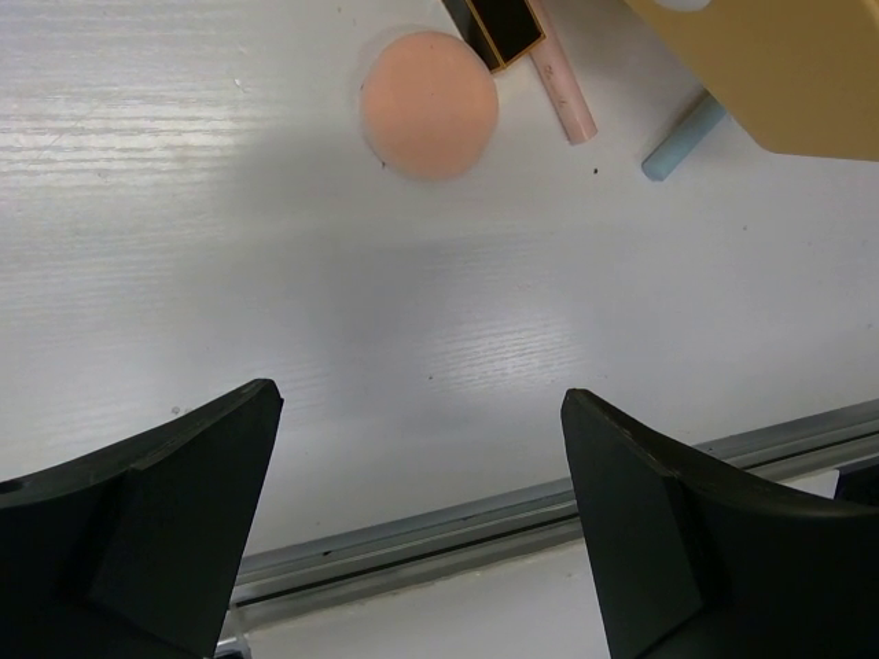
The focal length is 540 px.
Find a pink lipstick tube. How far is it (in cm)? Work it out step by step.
Position in the image: (563, 96)
Opposite edges: (539, 78), (571, 64)
Span in the image = √((571 - 539)² + (78 - 64)²) = 35 px
Actual span ≈ 1.5 cm
Depth = focal length × actual span / span in the image = 540 × 1.5 / 35 = 23.1 cm
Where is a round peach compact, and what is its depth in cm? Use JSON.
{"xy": [429, 107], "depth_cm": 22.4}
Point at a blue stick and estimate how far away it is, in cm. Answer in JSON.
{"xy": [683, 137], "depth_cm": 26.6}
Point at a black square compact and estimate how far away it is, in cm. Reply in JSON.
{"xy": [501, 28], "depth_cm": 21.1}
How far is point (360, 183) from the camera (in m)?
0.232
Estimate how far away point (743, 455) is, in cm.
36.1
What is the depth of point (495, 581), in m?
0.313
